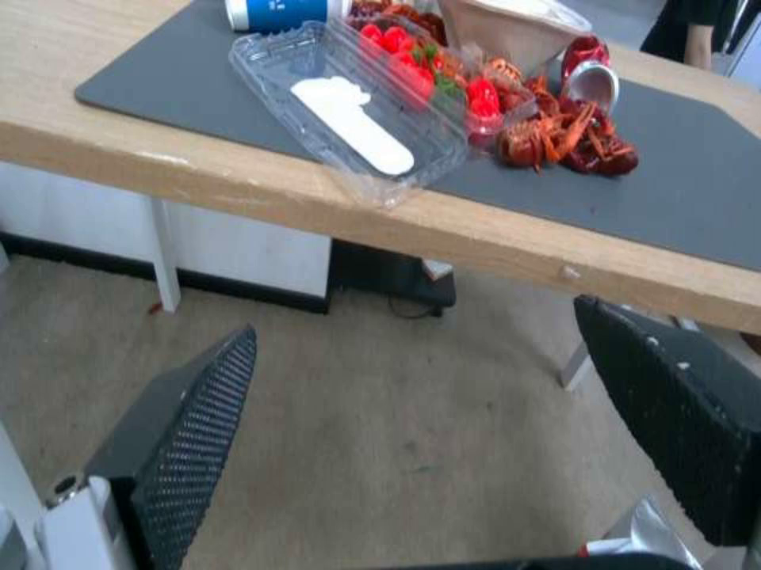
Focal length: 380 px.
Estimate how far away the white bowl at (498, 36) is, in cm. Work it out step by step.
Physical size ≈ 13.5 cm
Edges: (447, 36), (576, 36)
Size in the image = 576 - 447 = 129 px
Distance = focal length × physical size / size in the image = 380 × 13.5 / 129 = 39.8 cm
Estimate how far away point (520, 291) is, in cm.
146.1
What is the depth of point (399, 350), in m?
1.159
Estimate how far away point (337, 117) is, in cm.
29.7
